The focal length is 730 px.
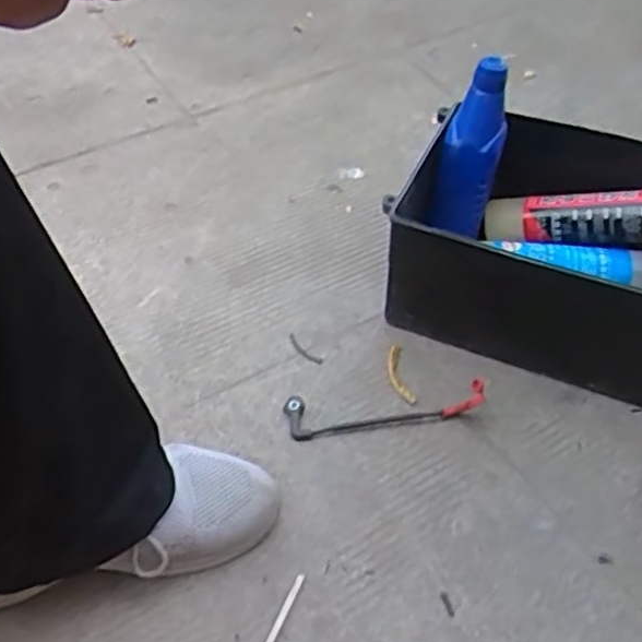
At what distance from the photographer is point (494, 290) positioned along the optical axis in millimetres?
615

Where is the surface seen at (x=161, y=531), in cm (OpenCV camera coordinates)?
(-11.1, 14.6, 50.5)

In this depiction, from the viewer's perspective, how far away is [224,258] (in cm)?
76.3

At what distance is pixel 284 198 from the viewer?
0.835 m

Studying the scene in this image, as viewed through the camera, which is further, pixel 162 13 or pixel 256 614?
pixel 162 13

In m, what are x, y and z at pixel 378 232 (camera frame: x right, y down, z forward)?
(0.062, -0.096, 0.784)

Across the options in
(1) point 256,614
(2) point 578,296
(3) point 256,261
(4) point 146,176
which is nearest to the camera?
(1) point 256,614

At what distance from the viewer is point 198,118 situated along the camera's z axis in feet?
3.019

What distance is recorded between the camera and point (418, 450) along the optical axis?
61.2 cm

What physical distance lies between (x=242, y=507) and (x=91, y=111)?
638 mm

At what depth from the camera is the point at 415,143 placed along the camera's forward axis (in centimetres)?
88.5

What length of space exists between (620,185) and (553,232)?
0.268ft

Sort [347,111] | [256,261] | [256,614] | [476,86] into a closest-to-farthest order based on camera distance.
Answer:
[256,614], [476,86], [256,261], [347,111]

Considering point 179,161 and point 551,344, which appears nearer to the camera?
point 551,344

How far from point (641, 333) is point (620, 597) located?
0.209 metres

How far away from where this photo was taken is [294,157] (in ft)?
2.897

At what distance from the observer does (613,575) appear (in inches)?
21.39

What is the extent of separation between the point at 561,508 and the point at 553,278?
0.187 metres

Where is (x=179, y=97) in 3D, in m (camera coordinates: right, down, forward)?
(-0.183, -0.290, 0.945)

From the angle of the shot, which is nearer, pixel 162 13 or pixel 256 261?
pixel 256 261

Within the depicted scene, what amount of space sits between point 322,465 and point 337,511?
4.3cm

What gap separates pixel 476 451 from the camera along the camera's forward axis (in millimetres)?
614

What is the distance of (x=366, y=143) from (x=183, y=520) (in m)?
0.552
